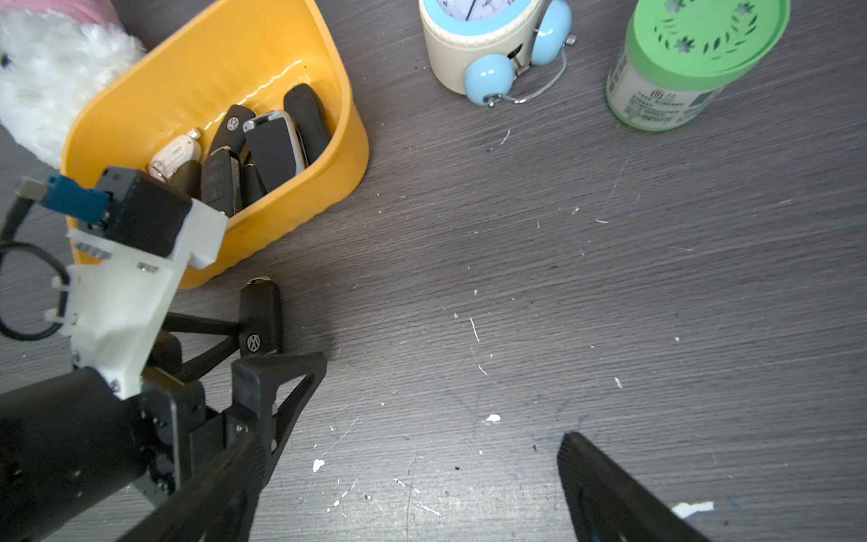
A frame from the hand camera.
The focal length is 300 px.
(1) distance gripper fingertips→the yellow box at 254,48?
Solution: About 30.0 cm
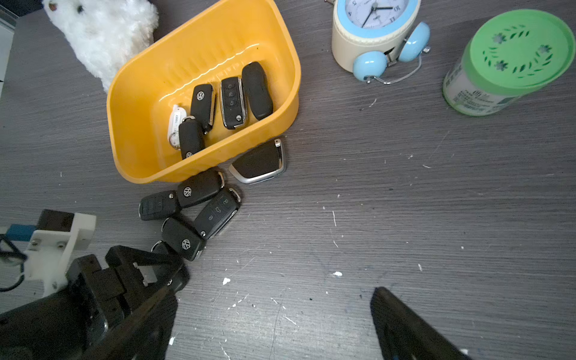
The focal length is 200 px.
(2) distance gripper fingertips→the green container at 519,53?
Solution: About 25.0 cm
